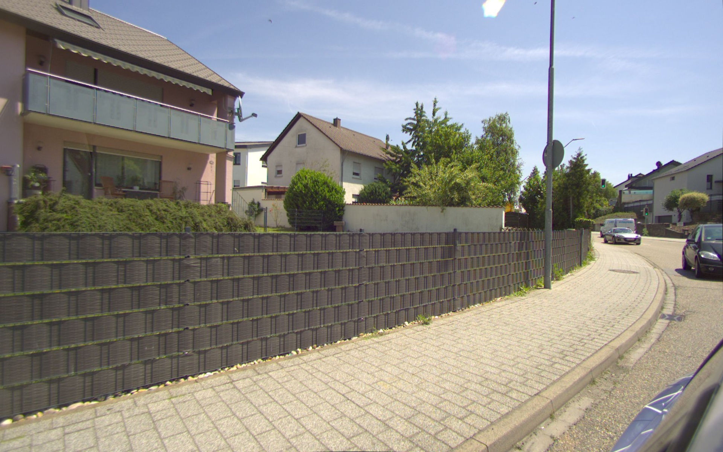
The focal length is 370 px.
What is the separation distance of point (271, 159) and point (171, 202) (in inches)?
929

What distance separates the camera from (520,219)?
136 feet

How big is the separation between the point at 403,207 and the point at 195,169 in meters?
10.6

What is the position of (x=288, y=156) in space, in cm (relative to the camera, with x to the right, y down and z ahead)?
(-642, -589, 3521)

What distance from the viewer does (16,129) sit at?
11.6 meters

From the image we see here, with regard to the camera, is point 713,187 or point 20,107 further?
point 713,187

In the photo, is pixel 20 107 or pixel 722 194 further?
pixel 722 194

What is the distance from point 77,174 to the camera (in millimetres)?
17727

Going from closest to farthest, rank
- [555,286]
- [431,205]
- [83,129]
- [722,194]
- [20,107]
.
[555,286] < [20,107] < [83,129] < [431,205] < [722,194]

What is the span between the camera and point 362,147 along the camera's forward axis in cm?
3463

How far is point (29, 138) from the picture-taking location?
12.7 meters

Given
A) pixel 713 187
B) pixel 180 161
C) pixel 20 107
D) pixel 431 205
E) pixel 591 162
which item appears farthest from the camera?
pixel 713 187

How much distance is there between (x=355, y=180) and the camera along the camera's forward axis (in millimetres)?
33020

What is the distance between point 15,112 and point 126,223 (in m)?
4.74

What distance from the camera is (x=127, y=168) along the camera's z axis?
1554 cm

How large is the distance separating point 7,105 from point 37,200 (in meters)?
3.34

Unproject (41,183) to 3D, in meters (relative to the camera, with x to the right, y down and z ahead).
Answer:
(-10.62, -1.23, 12.62)

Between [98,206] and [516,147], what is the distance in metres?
33.5

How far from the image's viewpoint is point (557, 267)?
9.20m

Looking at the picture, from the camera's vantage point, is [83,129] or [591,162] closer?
[83,129]

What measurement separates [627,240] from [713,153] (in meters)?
31.9

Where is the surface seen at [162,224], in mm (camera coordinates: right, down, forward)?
(-6337, 98, 12214)

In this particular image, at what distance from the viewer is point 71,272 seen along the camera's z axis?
2.75 meters
